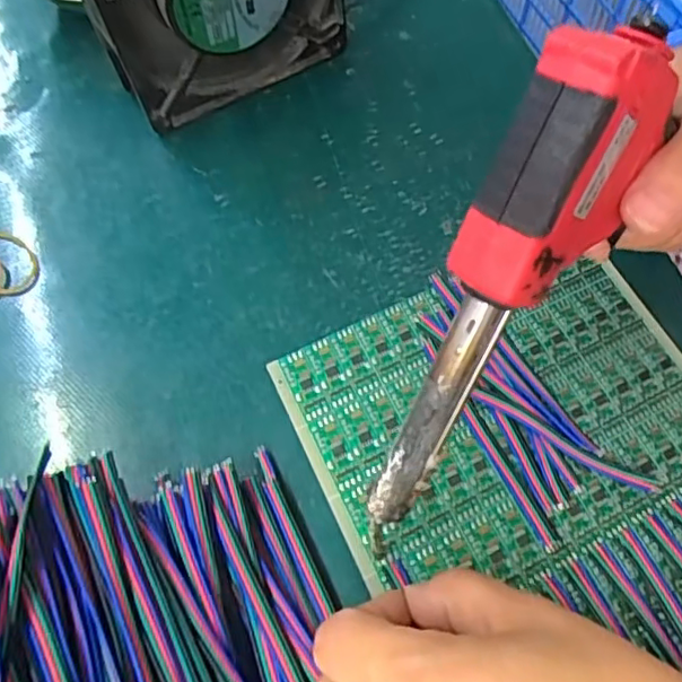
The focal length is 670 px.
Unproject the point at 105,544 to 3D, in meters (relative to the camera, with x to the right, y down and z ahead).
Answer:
(-0.075, 0.065, 0.233)

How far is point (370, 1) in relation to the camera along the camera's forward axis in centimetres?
39.1

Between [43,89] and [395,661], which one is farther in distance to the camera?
[43,89]

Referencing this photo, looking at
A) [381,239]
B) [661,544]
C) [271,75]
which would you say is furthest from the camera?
[271,75]

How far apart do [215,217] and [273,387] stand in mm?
97

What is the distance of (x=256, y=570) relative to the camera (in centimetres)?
25.1

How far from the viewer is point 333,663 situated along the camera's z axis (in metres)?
0.206

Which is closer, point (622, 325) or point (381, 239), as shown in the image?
point (622, 325)

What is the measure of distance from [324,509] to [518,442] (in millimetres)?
83

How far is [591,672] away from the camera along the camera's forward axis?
17.9cm

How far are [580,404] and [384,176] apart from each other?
151mm

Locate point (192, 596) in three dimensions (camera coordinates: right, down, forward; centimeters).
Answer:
(-4.9, 8.5, 23.8)

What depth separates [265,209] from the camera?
0.335m

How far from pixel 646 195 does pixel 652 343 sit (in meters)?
0.106

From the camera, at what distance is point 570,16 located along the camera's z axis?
3.405 feet

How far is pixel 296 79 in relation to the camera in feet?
1.217

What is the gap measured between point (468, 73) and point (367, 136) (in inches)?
3.03

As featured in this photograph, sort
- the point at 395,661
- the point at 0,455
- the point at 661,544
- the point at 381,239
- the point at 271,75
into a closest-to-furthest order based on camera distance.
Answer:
the point at 395,661, the point at 661,544, the point at 0,455, the point at 381,239, the point at 271,75

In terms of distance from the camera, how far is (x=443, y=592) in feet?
0.759

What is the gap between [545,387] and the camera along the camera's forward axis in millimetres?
282

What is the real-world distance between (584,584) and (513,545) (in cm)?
2.9

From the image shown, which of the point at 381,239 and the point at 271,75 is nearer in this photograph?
the point at 381,239

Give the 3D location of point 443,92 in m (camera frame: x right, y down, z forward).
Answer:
(0.058, -0.141, 0.366)
